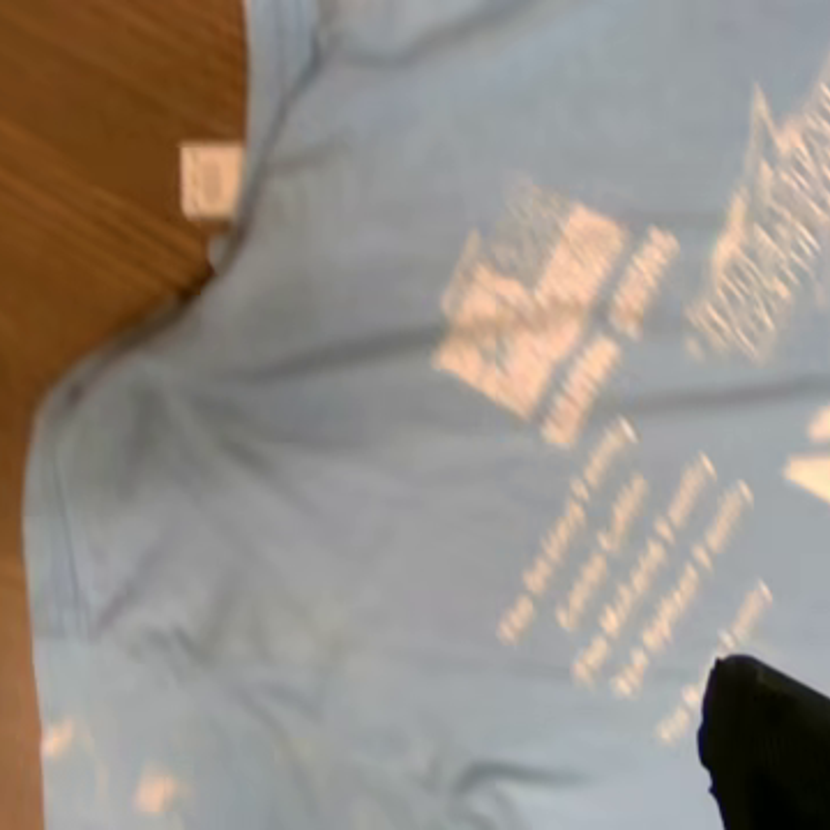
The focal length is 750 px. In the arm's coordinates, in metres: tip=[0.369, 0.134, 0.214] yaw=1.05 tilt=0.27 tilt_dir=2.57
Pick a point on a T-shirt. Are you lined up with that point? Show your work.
T-shirt: pixel (602, 411)
Spot straight below the gripper: (340, 398)
Gap right in the image ≈ 0.111 m
Gap up in the image ≈ -0.004 m
Image right, in the arm's axes = (cos(yaw), sin(yaw)) = (cos(1.05), sin(1.05)) = (0.498, 0.867)
Image up, in the arm's axes = (-sin(yaw), cos(yaw)) = (-0.867, 0.498)
Move = gap right × image right + gap up × image up = 0.111 × (0.498, 0.867) + (-0.004) × (-0.867, 0.498) = (0.059, 0.094) m
Goal = tip + move = (0.369, 0.134) + (0.059, 0.094) = (0.428, 0.228) m
Length of the move = √(0.059² + 0.094²) = 0.111 m
Lined up (within 0.02 m)? 0.111 ≥ 0.02, so no
